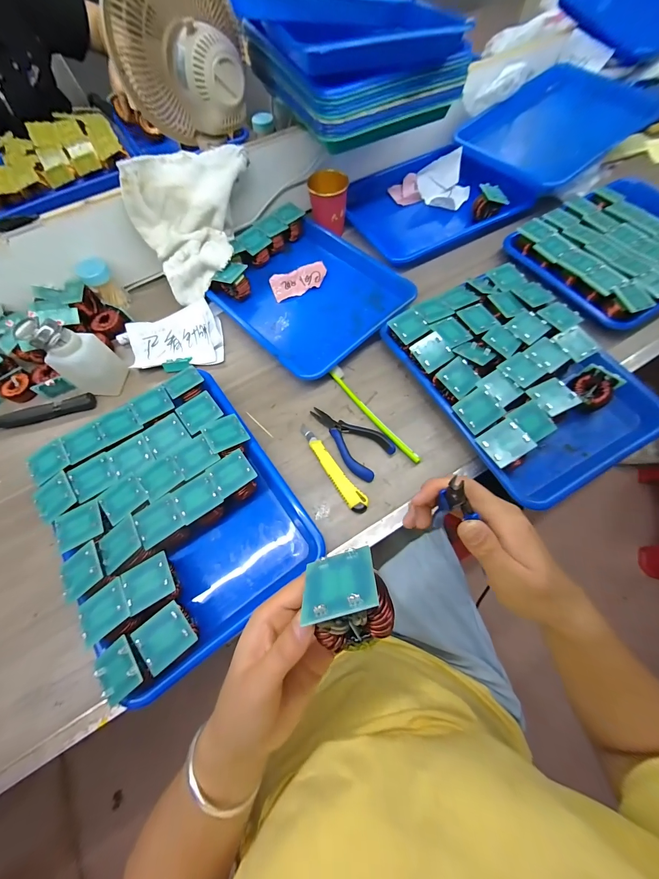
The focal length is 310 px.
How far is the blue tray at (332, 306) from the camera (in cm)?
51.8
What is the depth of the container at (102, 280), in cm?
51.0
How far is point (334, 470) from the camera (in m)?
0.392
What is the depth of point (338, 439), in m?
0.409
